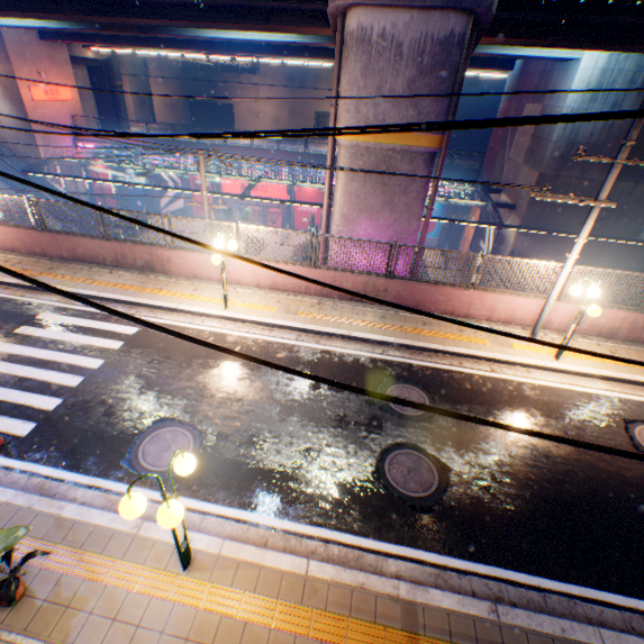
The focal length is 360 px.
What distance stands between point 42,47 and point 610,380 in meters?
44.5

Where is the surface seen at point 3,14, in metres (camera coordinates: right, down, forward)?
(-13.33, -12.89, 14.74)

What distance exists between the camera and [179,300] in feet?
38.1

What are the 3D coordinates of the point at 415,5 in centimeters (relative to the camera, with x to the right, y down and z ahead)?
(236, -805, 927)

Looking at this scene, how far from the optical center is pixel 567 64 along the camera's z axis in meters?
18.0

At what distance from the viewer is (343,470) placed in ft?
23.4

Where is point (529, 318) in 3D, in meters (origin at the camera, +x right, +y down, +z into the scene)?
(6.61, -0.10, 11.66)

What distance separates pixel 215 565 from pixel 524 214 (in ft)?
72.4

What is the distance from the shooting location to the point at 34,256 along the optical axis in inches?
528

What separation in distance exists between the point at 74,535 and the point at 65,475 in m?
1.43

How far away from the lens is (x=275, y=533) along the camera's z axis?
6.01 meters

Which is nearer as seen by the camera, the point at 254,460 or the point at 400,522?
the point at 400,522

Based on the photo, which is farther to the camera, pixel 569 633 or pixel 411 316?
pixel 411 316

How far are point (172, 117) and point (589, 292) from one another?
2279 inches

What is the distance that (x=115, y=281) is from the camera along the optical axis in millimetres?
12348

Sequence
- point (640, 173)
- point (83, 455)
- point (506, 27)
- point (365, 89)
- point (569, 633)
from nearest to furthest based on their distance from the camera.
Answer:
point (569, 633) → point (83, 455) → point (365, 89) → point (506, 27) → point (640, 173)

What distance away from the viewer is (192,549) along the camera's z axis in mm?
5508

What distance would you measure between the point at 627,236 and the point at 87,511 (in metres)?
26.3

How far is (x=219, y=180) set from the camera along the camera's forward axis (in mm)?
34044

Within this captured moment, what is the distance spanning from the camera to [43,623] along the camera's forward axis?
460 cm

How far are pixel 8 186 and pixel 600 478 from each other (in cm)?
4017

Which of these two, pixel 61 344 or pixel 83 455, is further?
pixel 61 344

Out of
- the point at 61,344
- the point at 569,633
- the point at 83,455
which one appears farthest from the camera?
the point at 61,344
